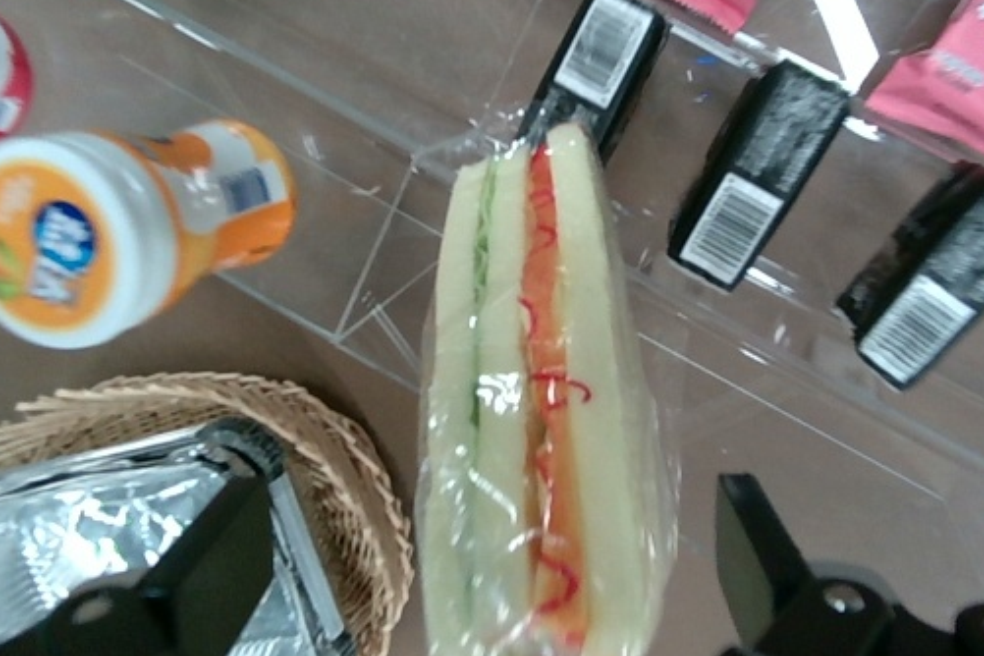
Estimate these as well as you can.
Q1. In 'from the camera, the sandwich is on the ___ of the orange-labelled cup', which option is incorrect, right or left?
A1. left

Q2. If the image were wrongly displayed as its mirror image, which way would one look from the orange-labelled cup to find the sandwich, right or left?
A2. left

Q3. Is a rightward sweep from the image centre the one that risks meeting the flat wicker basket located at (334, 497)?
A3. no

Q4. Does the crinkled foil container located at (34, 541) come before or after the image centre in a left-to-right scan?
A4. before

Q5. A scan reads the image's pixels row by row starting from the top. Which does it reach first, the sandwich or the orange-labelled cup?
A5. the orange-labelled cup

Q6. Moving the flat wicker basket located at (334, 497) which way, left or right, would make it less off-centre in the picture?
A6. right

